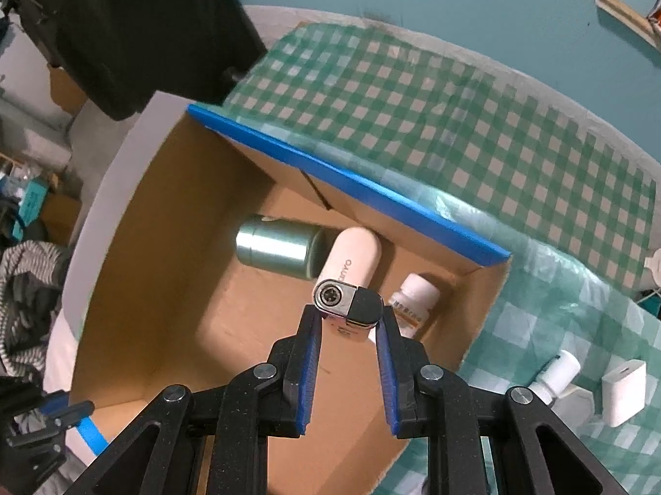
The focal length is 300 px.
If the amber lighter and the small white bottle located at (x=558, y=375) swapped places, would the amber lighter look smaller to the camera afterward?
A) yes B) no
A
If you stuck a marker halfway between the amber lighter and the small white bottle located at (x=558, y=375), which side of the marker would the amber lighter be on, left or right?
A) right B) left
B
If a lamp at the camera lit two equally pale objects, which would get more light, the small white bottle located at (x=558, y=375) or the amber lighter?
A) the amber lighter B) the small white bottle
A
Which would a vertical shutter slit moving right-to-left across the frame expose last, the amber lighter or the small white bottle located at (x=558, y=375)?
A) the small white bottle B) the amber lighter
B
